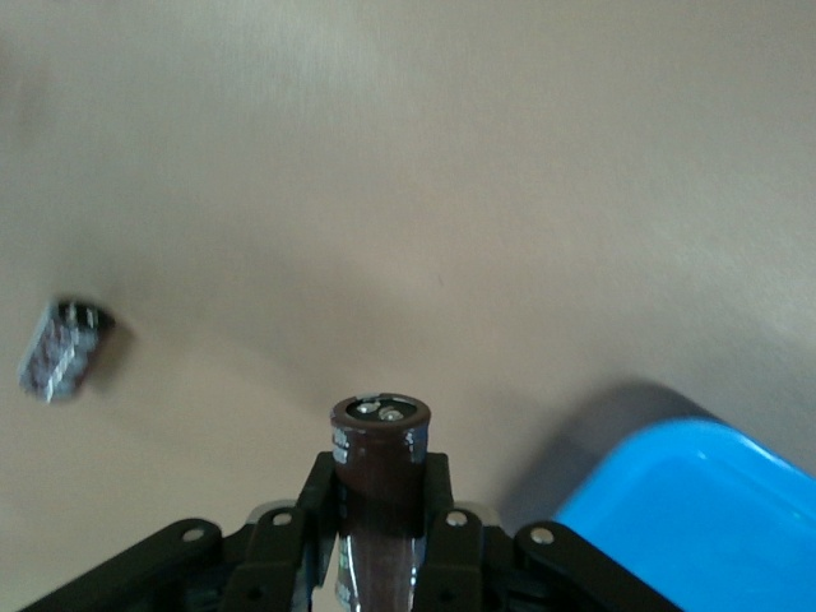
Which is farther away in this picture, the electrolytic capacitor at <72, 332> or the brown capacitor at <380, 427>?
the electrolytic capacitor
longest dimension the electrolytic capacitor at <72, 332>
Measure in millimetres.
51 millimetres
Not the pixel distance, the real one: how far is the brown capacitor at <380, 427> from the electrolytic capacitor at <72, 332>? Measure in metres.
0.186 metres
